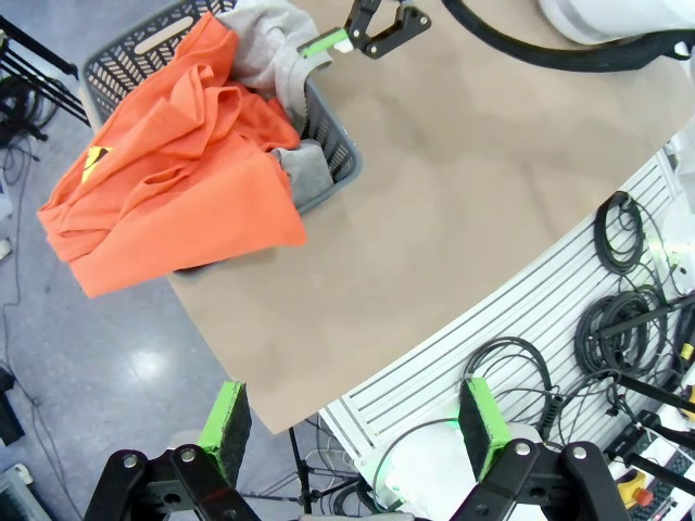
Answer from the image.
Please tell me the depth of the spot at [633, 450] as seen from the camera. 681 mm
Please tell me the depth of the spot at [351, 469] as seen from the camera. 1328 mm
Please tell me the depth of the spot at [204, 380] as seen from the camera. 1324 mm
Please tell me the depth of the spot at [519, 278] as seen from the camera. 699 mm
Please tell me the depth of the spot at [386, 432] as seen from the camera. 665 mm
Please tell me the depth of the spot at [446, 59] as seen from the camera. 532 mm
